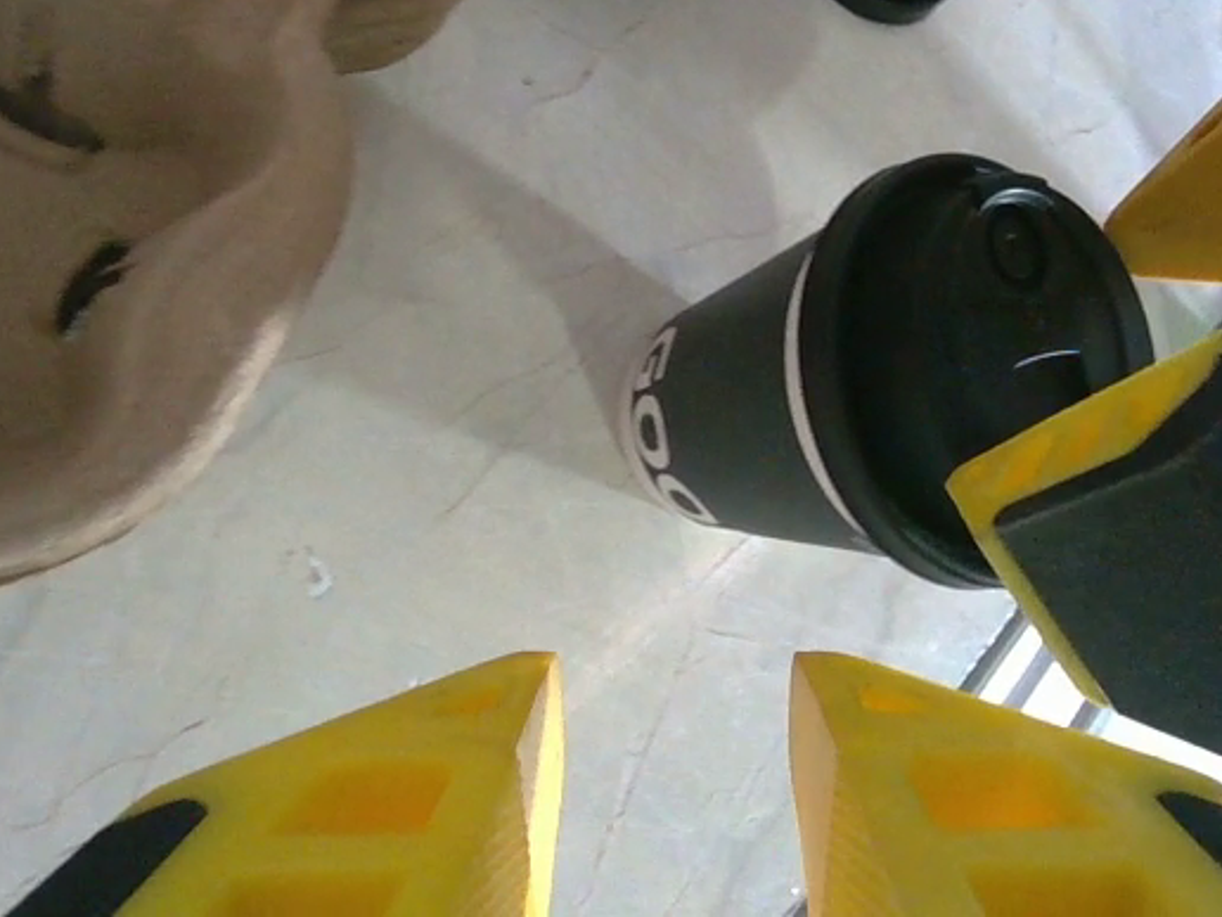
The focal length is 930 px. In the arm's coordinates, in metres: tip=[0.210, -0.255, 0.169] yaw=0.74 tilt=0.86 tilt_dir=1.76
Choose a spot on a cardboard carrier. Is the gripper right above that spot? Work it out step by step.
Cardboard carrier: pixel (117, 183)
Spot straight below the gripper: (341, 637)
Offset right in the picture: about -0.057 m
Offset up in the picture: about 0.084 m
Picture right, in the arm's axes = (cos(yaw), sin(yaw)) = (cos(0.74), sin(0.74)) = (0.738, 0.674)
Picture up, in the arm's axes = (-sin(yaw), cos(yaw)) = (-0.674, 0.738)
Move = offset right * picture right + offset up * picture up = -0.057 * (0.738, 0.674) + 0.084 * (-0.674, 0.738) = (-0.099, 0.024) m
Target = tip + move = (0.210, -0.255) + (-0.099, 0.024) = (0.111, -0.231) m
Distance to move = sqrt((-0.099)^2 + 0.024^2) = 0.102 m
Lined up (within 0.02 m)? 0.102 >= 0.02, so no
